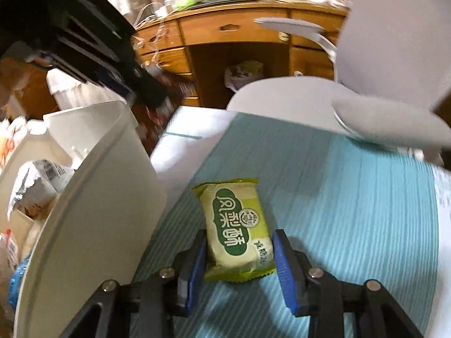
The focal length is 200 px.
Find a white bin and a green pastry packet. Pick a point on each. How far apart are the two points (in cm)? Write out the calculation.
White bin: at (86, 206), depth: about 7.3 cm
Green pastry packet: at (235, 229), depth: about 11.7 cm
Gap across the image: about 7.1 cm
Depth gap = 11.7 - 7.3 = 4.4 cm
Total distance = sqrt(gap across the image^2 + depth gap^2) = sqrt(7.1^2 + 4.4^2) = 8.4 cm
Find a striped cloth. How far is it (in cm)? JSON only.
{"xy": [354, 206], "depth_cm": 14.3}
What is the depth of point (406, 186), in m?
0.145
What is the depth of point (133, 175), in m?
0.106
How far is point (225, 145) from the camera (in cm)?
19.2
